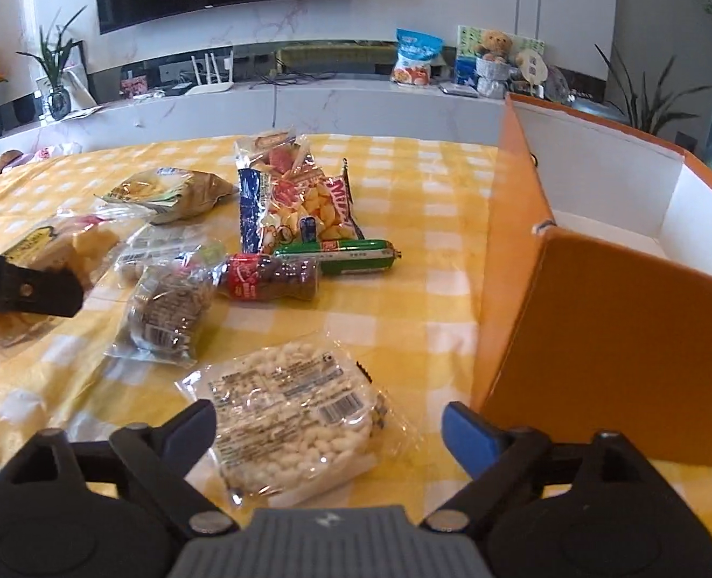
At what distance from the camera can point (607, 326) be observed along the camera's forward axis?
13.3cm

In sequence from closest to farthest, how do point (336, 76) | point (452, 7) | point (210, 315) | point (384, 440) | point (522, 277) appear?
point (522, 277) < point (384, 440) < point (210, 315) < point (452, 7) < point (336, 76)

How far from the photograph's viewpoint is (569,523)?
1.86 inches

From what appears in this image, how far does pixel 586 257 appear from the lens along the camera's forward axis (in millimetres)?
121

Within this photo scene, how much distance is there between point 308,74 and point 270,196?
1599mm

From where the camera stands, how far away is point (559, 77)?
56.81 inches

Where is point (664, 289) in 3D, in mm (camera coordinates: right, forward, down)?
(113, 115, -1)

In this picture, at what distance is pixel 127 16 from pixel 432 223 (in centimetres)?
191.1

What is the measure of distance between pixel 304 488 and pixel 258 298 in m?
0.139

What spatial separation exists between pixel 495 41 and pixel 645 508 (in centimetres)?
178.7

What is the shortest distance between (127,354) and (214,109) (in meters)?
1.552

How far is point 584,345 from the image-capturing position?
141 millimetres

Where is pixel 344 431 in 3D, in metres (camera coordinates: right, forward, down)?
(-0.004, 0.167, 0.061)

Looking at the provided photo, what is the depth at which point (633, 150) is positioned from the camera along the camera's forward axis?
321 mm

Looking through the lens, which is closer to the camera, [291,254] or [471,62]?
[291,254]

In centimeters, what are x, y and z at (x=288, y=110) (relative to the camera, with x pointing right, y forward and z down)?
(-25.6, 147.5, -71.1)

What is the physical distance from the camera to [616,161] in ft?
1.098

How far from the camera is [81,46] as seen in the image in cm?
146.2

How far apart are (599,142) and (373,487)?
37.3cm

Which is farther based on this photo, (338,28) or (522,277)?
(338,28)

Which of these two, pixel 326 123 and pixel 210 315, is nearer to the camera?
pixel 210 315

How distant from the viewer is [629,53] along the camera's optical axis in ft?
4.321

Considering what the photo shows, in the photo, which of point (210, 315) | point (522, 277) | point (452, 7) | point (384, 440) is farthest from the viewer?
point (452, 7)
